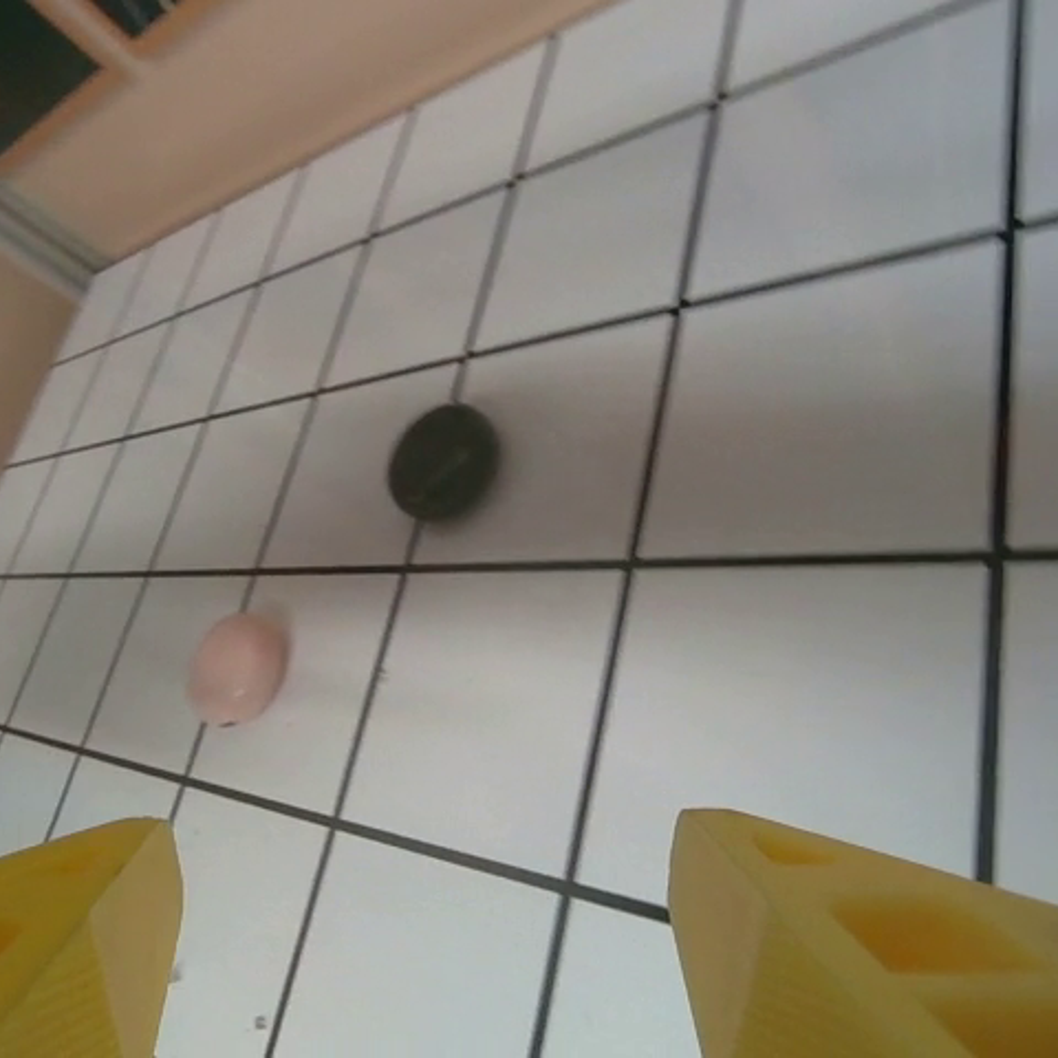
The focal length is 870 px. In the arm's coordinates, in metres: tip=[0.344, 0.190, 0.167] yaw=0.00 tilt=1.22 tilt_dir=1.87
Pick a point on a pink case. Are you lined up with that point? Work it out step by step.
Pink case: at (239, 666)
Where the gripper would land, going straight down: (873, 1019)
Error right in the picture ≈ -0.200 m
Error up in the picture ≈ 0.149 m
Picture right, in the arm's axes = (cos(yaw), sin(yaw)) = (cos(0.00), sin(0.00)) = (1.000, 0.000)
Picture up, in the arm's axes = (-sin(yaw), cos(yaw)) = (0.000, 1.000)
Move = error right * picture right + error up * picture up = -0.200 * (1.000, 0.000) + 0.149 * (0.000, 1.000) = (-0.200, 0.149) m
New position = tip + move = (0.344, 0.190) + (-0.200, 0.149) = (0.144, 0.339) m
Distance to move = sqrt((-0.200)^2 + 0.149^2) = 0.249 m
Lined up (within 0.02 m)? 0.249 >= 0.02, so no
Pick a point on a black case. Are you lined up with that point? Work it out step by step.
Black case: at (444, 459)
Where the gripper would land, going straight down: (873, 1019)
Error right in the picture ≈ -0.087 m
Error up in the picture ≈ 0.195 m
Picture right, in the arm's axes = (cos(yaw), sin(yaw)) = (cos(0.00), sin(0.00)) = (1.000, 0.000)
Picture up, in the arm's axes = (-sin(yaw), cos(yaw)) = (0.000, 1.000)
Move = error right * picture right + error up * picture up = -0.087 * (1.000, 0.000) + 0.195 * (0.000, 1.000) = (-0.087, 0.195) m
New position = tip + move = (0.344, 0.190) + (-0.087, 0.195) = (0.257, 0.385) m
Distance to move = sqrt((-0.087)^2 + 0.195^2) = 0.214 m
Lined up (within 0.02 m)? 0.214 >= 0.02, so no
